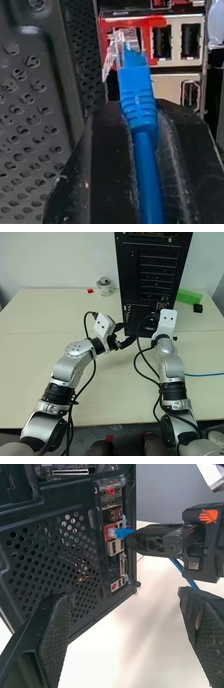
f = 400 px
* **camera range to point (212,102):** 15cm
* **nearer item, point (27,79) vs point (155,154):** point (155,154)
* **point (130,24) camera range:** 12cm
